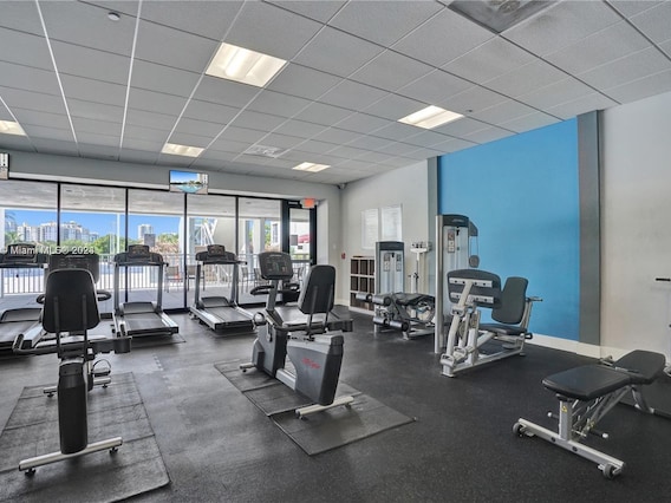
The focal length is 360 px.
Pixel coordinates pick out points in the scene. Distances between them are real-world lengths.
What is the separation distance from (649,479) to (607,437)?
40cm

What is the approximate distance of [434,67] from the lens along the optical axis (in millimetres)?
3442

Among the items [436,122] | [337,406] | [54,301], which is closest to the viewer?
[54,301]

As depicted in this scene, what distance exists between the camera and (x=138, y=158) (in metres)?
6.42

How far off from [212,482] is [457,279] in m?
3.26

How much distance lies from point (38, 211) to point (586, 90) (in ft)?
29.0

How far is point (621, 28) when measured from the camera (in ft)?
9.55

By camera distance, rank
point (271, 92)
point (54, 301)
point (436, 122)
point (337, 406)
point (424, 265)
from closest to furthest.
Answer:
point (54, 301) < point (337, 406) < point (271, 92) < point (436, 122) < point (424, 265)

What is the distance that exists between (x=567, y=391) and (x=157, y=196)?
311 inches

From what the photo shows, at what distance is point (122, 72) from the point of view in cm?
332

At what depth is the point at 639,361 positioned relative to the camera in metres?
2.85

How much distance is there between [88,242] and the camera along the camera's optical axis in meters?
7.04

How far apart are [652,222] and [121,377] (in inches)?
244

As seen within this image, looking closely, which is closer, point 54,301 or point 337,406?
point 54,301

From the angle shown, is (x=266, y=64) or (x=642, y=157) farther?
(x=642, y=157)

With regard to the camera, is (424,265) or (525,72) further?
(424,265)

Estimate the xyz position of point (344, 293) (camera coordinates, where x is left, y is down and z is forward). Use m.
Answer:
(-0.22, 1.07, 9.07)

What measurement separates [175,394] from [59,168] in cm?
517

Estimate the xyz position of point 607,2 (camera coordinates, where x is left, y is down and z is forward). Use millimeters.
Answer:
(-1934, -1770, 2609)

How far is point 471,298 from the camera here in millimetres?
4178

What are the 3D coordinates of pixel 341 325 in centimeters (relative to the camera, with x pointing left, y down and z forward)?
(-6, 71, 344)

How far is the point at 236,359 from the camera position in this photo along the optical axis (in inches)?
172

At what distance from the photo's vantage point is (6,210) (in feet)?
20.7
